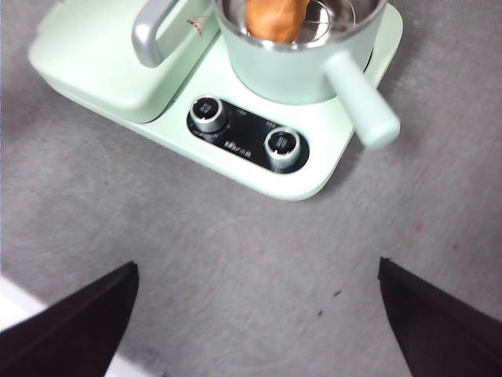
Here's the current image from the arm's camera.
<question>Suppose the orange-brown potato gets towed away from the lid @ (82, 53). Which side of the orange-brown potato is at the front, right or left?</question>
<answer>right</answer>
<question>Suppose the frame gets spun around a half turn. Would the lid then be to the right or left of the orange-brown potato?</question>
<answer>right</answer>
